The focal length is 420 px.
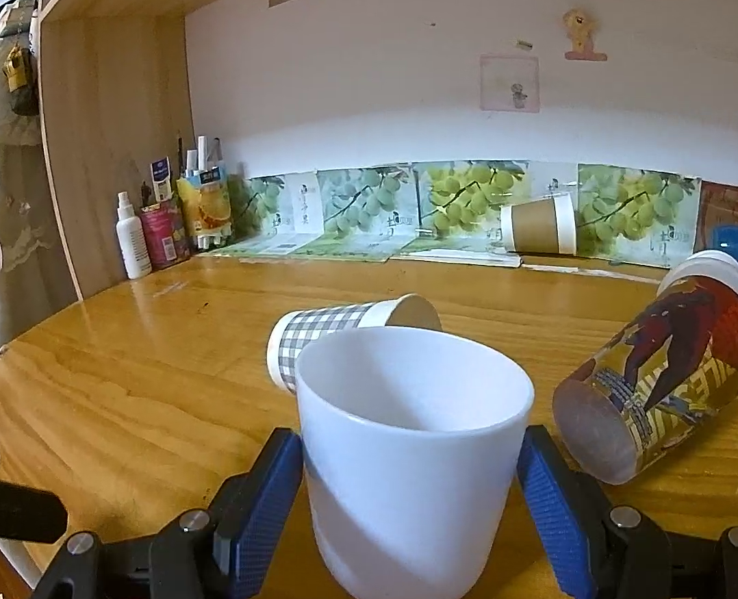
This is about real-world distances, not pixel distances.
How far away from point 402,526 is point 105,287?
639 mm

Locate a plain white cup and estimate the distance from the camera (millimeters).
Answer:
(411, 464), 88 millimeters

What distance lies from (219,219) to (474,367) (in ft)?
1.981

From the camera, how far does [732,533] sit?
5.2cm

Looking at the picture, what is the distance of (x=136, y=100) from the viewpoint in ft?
1.842

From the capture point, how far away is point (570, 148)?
431mm

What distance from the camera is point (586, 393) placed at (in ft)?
0.498

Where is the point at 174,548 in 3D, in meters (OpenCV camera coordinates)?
(-0.038, 0.046, 0.064)

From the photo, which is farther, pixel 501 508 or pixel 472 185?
pixel 472 185

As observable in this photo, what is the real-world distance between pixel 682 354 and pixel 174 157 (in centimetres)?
74.4

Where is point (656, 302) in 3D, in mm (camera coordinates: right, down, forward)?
(143, 0, 176)

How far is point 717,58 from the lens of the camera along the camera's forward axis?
294 mm

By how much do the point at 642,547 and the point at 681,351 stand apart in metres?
0.121

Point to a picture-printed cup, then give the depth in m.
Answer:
(672, 368), 0.139 m

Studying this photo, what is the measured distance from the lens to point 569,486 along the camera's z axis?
0.264ft

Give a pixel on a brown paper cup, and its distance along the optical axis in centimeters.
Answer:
[541,228], 42.3 centimeters

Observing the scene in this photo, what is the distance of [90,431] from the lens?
0.242m

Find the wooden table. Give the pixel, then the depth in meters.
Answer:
(131,389), 0.290 meters

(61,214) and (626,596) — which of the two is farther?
(61,214)

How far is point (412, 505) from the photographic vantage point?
91mm

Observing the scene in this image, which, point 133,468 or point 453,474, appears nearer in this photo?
point 453,474
